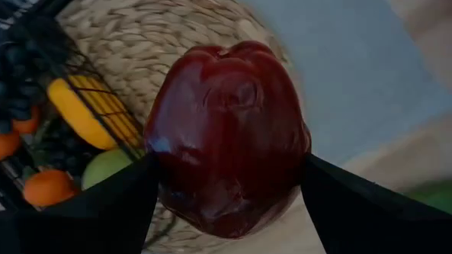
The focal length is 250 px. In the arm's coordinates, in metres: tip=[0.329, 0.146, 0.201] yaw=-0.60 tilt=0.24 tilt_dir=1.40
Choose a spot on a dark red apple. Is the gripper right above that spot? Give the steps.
Dark red apple: at (227, 138)
Spot straight below the gripper: (232, 167)
Gap right in the picture ≈ -0.001 m
Gap up in the picture ≈ 0.016 m
Picture right, in the arm's axes = (cos(yaw), sin(yaw)) = (cos(-0.60), sin(-0.60)) = (0.825, -0.565)
Picture up, in the arm's axes = (-sin(yaw), cos(yaw)) = (0.565, 0.825)
Move = gap right · picture right + gap up · picture up = -0.001 · (0.825, -0.565) + 0.016 · (0.565, 0.825) = (0.008, 0.014) m
Goal = tip + move = (0.329, 0.146) + (0.008, 0.014) = (0.337, 0.160) m
Distance to move = √(0.008² + 0.014²) = 0.016 m
Lined up (within 0.02 m)? 0.016 < 0.02, so yes
